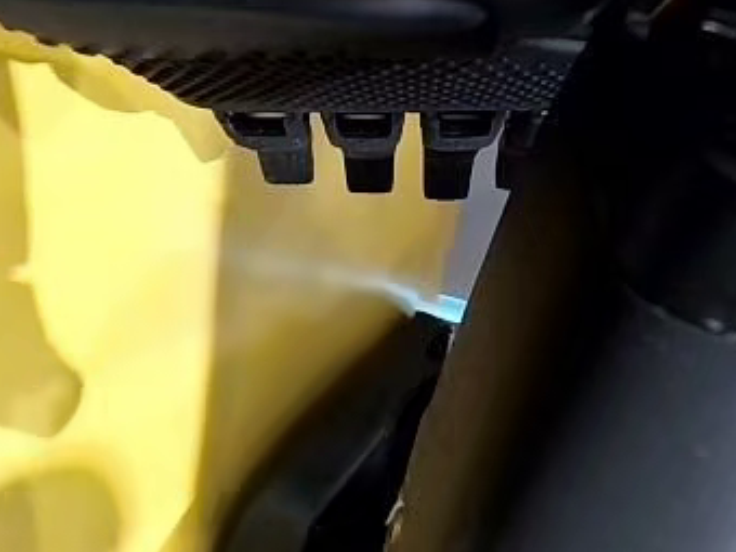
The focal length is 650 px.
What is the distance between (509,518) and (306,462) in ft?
0.87

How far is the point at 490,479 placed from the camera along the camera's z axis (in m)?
0.07

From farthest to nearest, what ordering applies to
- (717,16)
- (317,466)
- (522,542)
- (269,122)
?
1. (317,466)
2. (269,122)
3. (522,542)
4. (717,16)

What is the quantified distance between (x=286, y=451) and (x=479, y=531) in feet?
0.87

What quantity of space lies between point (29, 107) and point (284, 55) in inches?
3.49

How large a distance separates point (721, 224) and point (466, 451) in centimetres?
3.9

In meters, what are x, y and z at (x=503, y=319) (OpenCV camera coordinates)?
(0.014, 0.004, 0.068)

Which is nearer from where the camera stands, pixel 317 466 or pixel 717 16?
pixel 717 16

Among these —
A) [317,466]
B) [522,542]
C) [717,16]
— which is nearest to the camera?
[717,16]

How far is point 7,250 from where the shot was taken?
0.15m

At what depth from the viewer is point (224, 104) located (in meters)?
0.10

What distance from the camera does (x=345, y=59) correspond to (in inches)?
2.98

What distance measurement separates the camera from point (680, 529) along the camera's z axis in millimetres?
65

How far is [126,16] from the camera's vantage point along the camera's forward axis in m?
0.06

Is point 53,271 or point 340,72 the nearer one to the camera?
point 340,72

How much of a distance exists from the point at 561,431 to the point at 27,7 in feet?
0.22

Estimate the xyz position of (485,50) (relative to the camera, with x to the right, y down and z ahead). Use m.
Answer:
(0.012, -0.023, 0.065)

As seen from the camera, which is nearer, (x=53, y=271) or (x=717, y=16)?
(x=717, y=16)

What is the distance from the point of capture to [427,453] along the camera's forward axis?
0.09 m

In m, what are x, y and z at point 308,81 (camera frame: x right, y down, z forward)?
(-0.008, -0.026, 0.085)

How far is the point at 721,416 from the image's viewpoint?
0.192 ft

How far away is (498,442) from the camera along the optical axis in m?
0.07

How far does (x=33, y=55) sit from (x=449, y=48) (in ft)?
0.34
